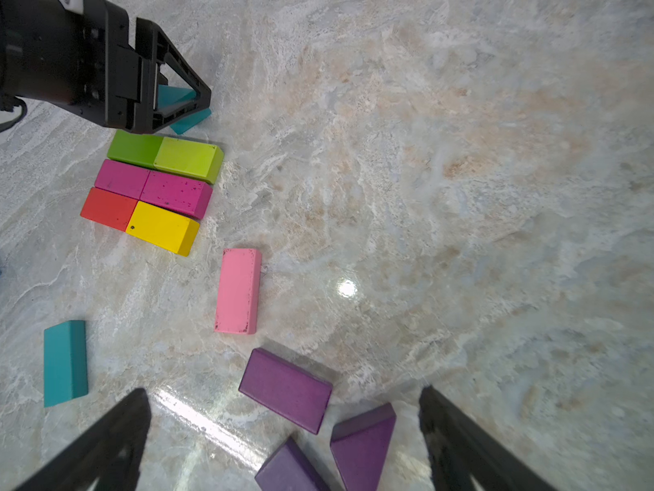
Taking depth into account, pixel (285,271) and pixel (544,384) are 0.175 m apart.
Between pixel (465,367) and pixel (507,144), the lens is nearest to pixel (465,367).
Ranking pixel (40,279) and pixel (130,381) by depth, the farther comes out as pixel (40,279).
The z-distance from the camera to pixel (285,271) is 0.216 m.
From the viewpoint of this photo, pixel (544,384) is 0.185 m away.
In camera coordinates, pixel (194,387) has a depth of 0.201 m.
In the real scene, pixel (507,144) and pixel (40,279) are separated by 0.429 m, point to point.
